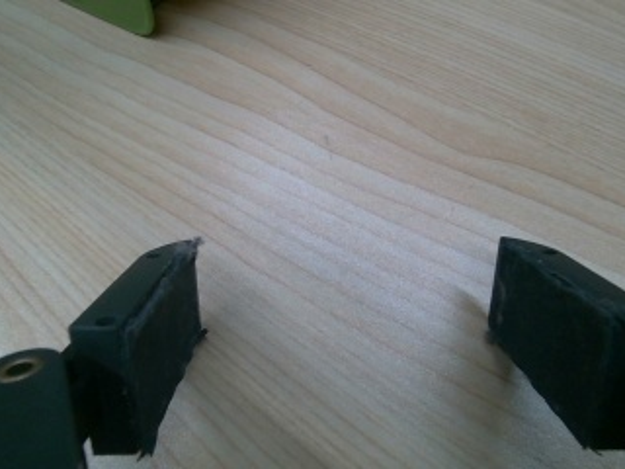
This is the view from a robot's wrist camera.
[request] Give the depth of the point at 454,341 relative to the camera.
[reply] 105 mm
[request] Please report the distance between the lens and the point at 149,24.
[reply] 156 mm
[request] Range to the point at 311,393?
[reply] 98 mm
